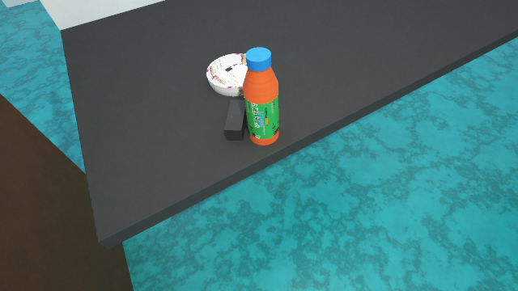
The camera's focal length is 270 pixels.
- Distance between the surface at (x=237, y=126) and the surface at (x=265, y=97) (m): 0.086
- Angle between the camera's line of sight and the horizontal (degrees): 51
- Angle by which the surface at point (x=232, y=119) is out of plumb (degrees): 90
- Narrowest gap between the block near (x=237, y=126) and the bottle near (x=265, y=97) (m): 0.009
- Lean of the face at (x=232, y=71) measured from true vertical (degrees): 90
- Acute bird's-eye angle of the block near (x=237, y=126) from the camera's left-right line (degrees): 85
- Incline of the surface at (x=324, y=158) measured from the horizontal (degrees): 0
